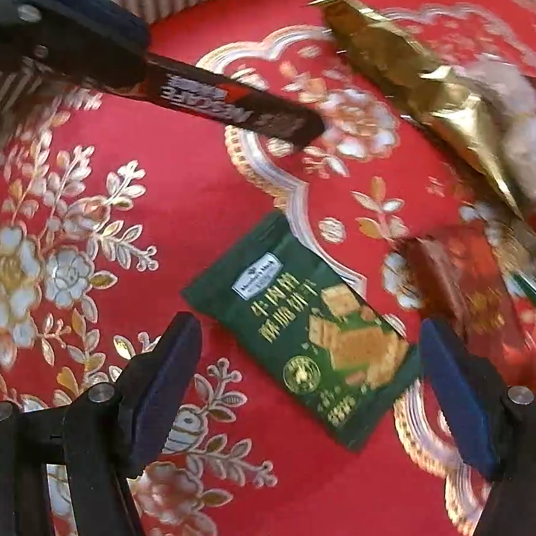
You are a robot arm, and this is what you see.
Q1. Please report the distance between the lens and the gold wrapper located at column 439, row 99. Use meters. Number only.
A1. 0.182

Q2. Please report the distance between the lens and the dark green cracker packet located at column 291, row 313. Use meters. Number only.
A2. 0.142

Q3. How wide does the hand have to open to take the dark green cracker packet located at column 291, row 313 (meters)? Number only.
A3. 0.046

